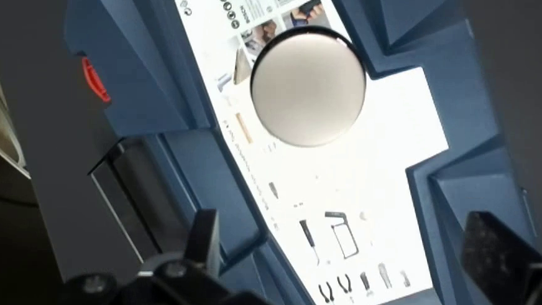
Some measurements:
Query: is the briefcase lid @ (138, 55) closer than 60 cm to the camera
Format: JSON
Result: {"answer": true}
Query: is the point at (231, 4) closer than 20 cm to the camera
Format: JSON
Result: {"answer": false}
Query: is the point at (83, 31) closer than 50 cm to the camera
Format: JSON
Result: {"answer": true}
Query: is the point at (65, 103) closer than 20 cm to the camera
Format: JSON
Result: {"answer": false}
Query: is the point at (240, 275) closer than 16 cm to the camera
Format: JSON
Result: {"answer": false}
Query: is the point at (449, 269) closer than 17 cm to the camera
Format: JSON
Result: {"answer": false}
